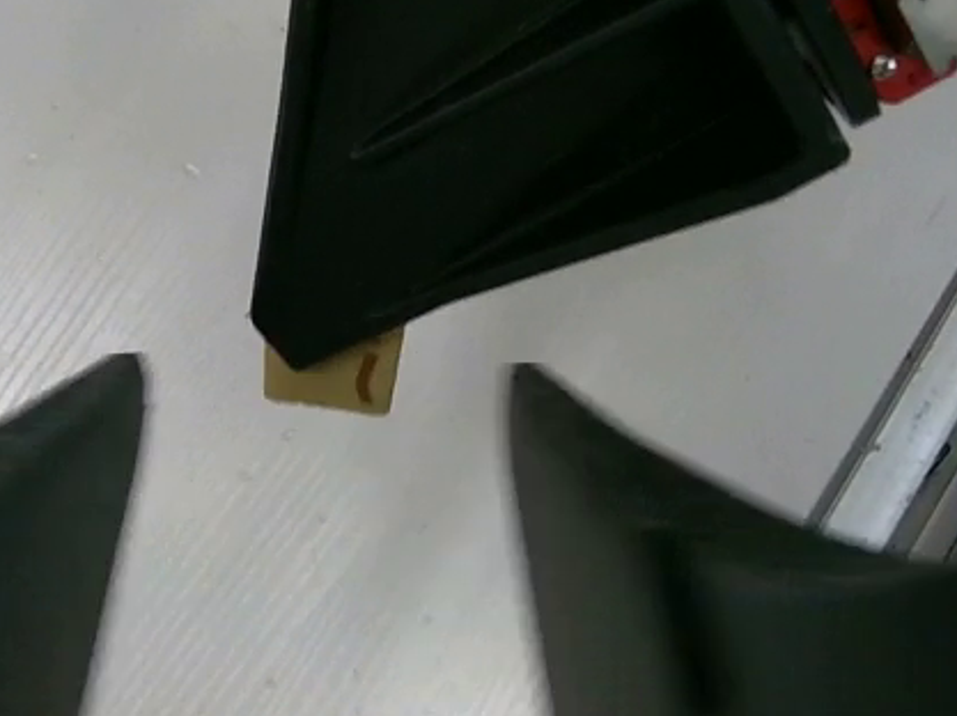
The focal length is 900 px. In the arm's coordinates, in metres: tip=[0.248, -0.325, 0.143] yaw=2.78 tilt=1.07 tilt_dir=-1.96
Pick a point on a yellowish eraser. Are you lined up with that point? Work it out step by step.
Yellowish eraser: at (354, 382)
Where the gripper would land if lowered straight down: (320, 377)
Error right in the image ≈ 0.006 m
Error up in the image ≈ -0.001 m
Image right, in the arm's axes = (cos(yaw), sin(yaw)) = (cos(2.78), sin(2.78)) = (-0.935, 0.354)
Image up, in the arm's axes = (-sin(yaw), cos(yaw)) = (-0.354, -0.935)
Move = error right × image right + error up × image up = 0.006 × (-0.935, 0.354) + (-0.001) × (-0.354, -0.935) = (-0.005, 0.003) m
Target = tip + move = (0.248, -0.325) + (-0.005, 0.003) = (0.243, -0.322) m
Length of the move = √((-0.005)² + 0.003²) = 0.006 m
Lined up (within 0.02 m)? 0.006 < 0.02, so yes
